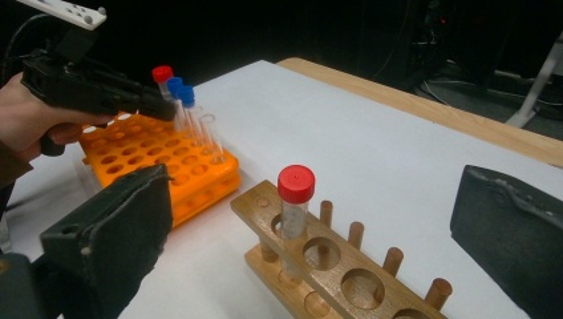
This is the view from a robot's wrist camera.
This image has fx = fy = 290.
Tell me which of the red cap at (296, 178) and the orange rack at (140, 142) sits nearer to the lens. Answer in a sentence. Looking at the red cap at (296, 178) and the orange rack at (140, 142), the camera sits closer to the red cap.
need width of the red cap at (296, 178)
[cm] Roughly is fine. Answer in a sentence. The red cap at (296, 178) is approximately 2 centimetres in width.
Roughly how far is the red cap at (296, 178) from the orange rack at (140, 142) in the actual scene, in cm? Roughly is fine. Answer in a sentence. A straight line from the red cap at (296, 178) to the orange rack at (140, 142) would be 26 centimetres long.
